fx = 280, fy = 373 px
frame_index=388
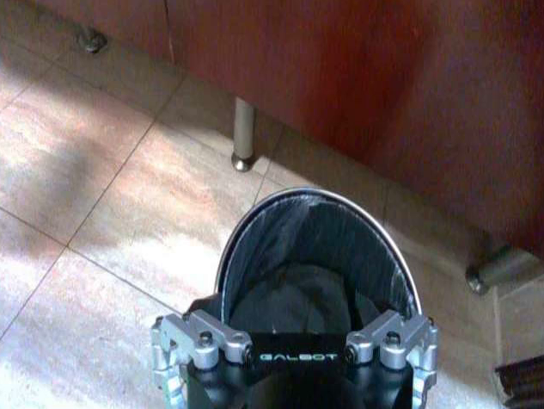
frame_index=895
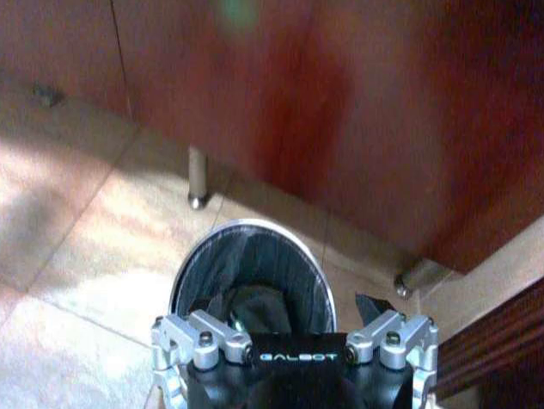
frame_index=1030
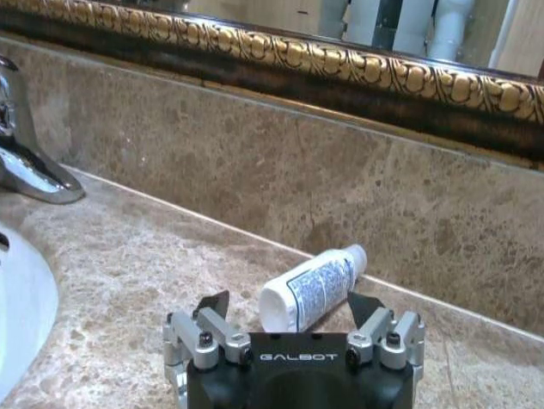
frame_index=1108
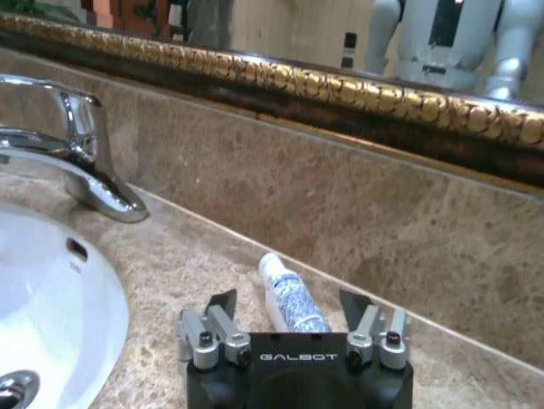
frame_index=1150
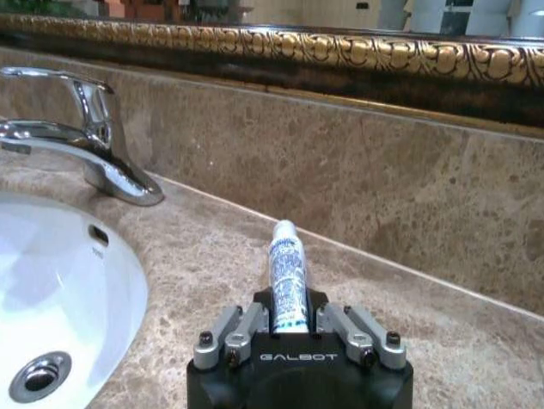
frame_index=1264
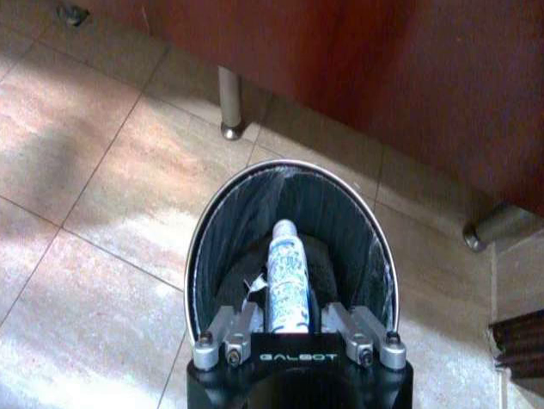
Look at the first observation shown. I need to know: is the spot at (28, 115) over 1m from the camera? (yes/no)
no
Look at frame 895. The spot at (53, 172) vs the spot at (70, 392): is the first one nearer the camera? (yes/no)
no
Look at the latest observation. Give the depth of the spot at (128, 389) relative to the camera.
Seen from the camera, the spot at (128, 389) lies at a depth of 0.458m.
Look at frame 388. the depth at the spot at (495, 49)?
Measured from the camera, the spot at (495, 49) is 0.311m away.
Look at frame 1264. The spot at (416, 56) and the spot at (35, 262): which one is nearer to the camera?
Of the spot at (416, 56) and the spot at (35, 262), the lower depth value goes to the spot at (416, 56).
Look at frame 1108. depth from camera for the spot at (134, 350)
The depth of the spot at (134, 350) is 0.221m.
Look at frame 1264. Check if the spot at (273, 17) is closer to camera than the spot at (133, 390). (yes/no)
yes
